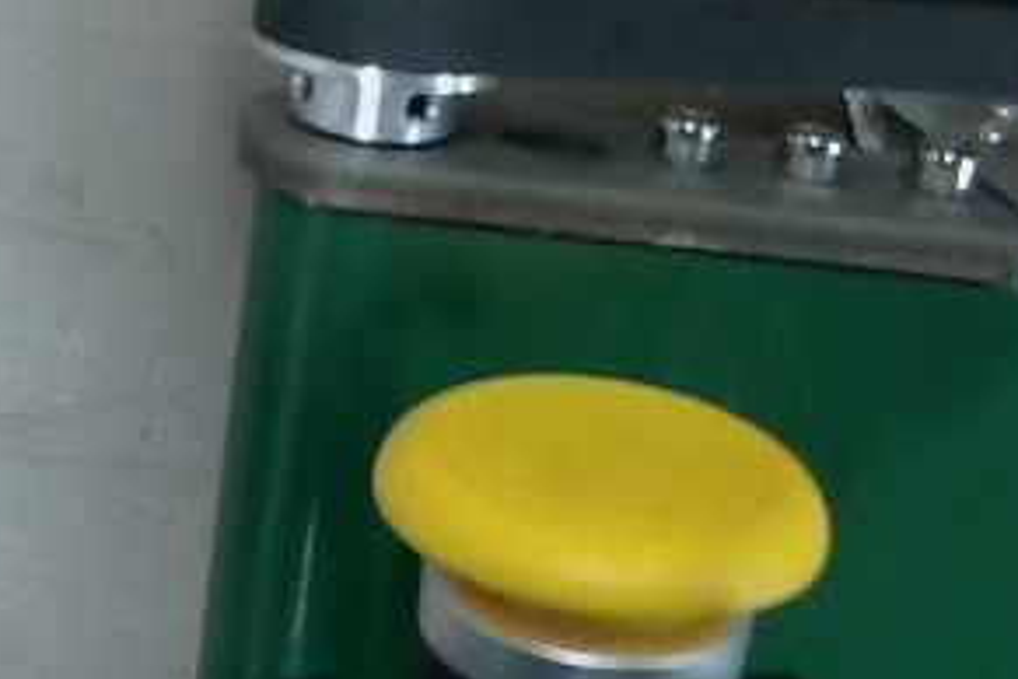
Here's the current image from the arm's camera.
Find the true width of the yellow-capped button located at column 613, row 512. 3.9 centimetres
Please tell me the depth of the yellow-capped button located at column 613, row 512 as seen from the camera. 13.9 centimetres
